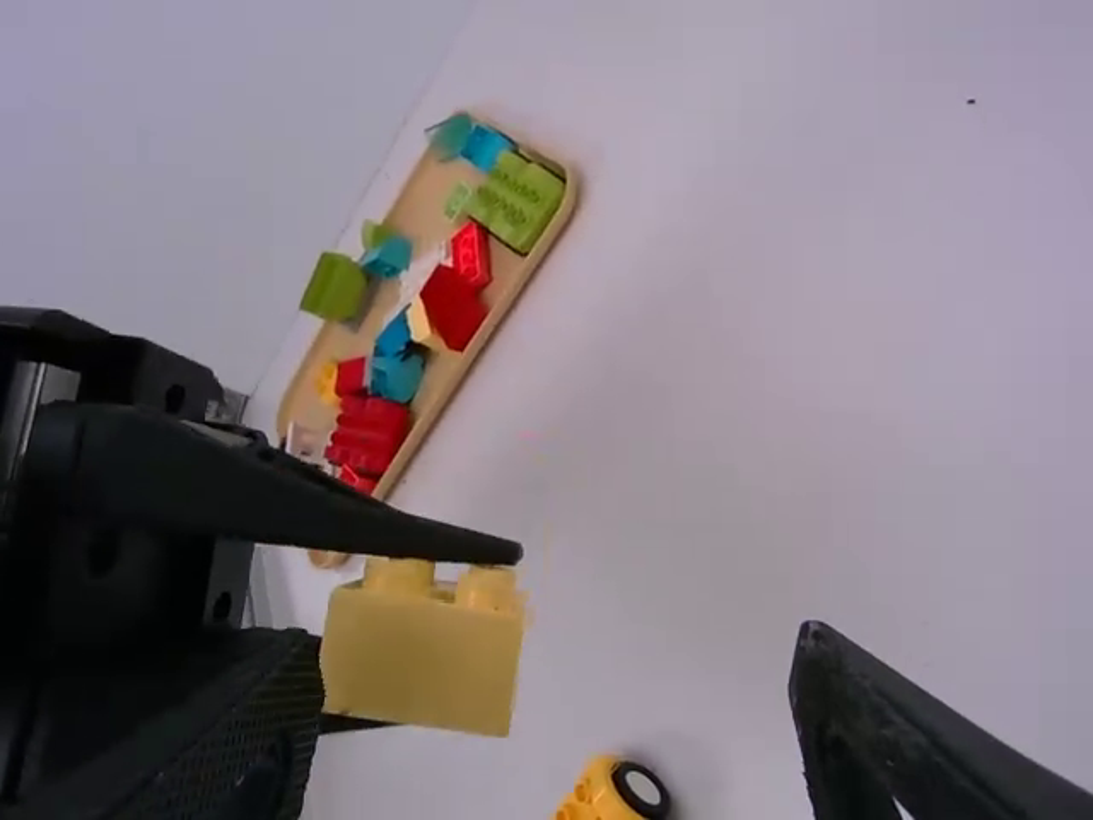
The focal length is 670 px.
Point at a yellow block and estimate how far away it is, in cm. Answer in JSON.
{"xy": [419, 656], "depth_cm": 11.2}
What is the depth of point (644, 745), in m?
0.30
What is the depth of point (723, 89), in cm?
40.3
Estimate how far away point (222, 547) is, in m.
0.16
